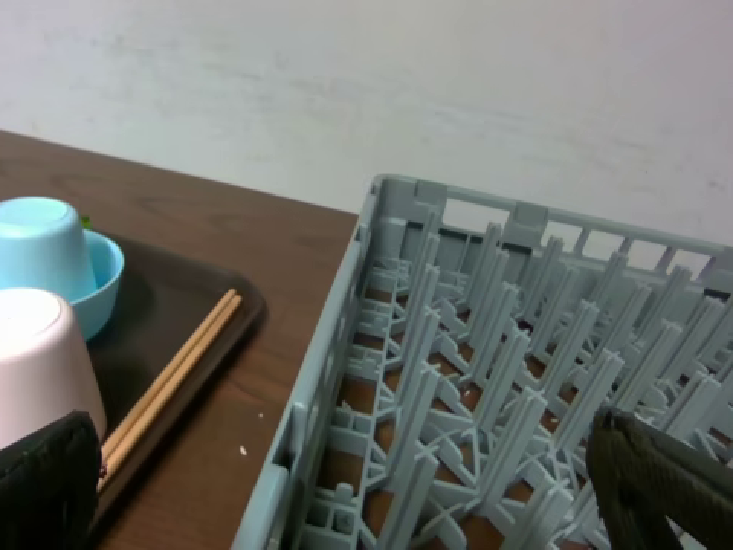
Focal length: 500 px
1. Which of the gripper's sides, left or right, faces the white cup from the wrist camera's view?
left
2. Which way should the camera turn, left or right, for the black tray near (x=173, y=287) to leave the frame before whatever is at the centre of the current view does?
right
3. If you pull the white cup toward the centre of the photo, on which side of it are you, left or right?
right
